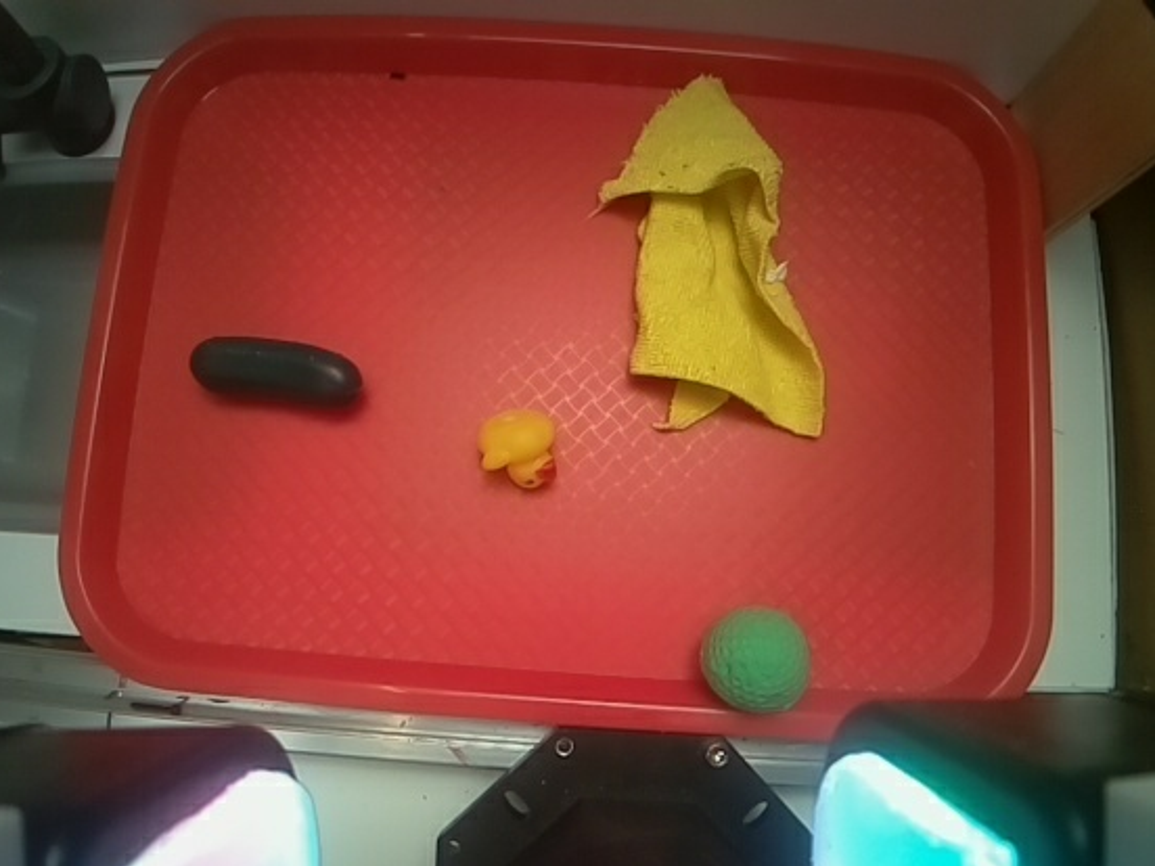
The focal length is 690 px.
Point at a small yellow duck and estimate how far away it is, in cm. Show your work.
Pixel: (517, 446)
Edges: (480, 449), (553, 449)
Apparent size = 553 − 480 = 73 px
Actual size ≈ 3.1 cm
Depth = focal length × actual size ÷ apparent size = 690 × 3.1 ÷ 73 = 29.3 cm
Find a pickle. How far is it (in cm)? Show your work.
Pixel: (277, 373)
Edges: (191, 361), (363, 384)
Apparent size = √((363 − 191)² + (384 − 361)²) = 174 px
Actual size ≈ 7.6 cm
Depth = focal length × actual size ÷ apparent size = 690 × 7.6 ÷ 174 = 30.1 cm
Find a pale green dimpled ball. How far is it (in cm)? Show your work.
Pixel: (756, 659)
Edges: (701, 661), (810, 661)
Apparent size = 810 − 701 = 109 px
Actual size ≈ 4.2 cm
Depth = focal length × actual size ÷ apparent size = 690 × 4.2 ÷ 109 = 26.6 cm
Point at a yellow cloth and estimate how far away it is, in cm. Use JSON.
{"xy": [720, 272], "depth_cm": 30.3}
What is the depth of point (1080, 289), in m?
0.311
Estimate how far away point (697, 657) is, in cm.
29.2
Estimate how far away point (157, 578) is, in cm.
30.0
